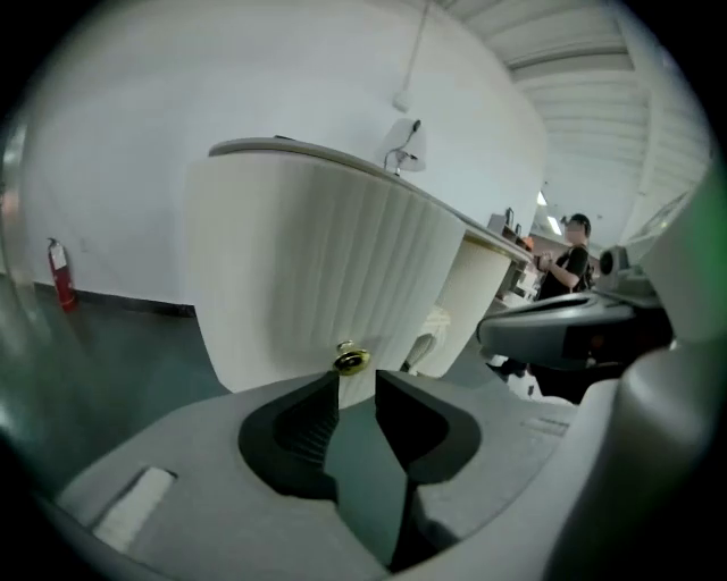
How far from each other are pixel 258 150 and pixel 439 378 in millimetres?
1123

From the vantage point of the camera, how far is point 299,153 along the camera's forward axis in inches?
7.54

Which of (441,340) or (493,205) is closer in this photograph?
(441,340)

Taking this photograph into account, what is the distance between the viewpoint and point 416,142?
0.517 m

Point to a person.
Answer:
(568, 262)

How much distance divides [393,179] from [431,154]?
33.79 inches

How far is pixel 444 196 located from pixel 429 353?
3.001 ft

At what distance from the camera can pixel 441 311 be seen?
2.086 feet

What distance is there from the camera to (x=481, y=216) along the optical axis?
1106 millimetres

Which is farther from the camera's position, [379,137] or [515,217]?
[515,217]

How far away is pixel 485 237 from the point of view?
0.448m

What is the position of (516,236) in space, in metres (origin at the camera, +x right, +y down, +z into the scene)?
(1.423, -0.477, 1.219)

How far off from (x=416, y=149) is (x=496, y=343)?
724 mm

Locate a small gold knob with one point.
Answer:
(352, 361)

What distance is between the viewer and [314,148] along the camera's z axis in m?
0.181

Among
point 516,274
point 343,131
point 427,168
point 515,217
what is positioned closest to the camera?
point 343,131

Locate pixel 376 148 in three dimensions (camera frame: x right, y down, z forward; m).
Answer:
(0.077, -0.681, 0.692)

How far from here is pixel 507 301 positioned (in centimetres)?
111.1

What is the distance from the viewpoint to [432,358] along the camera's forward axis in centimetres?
76.9
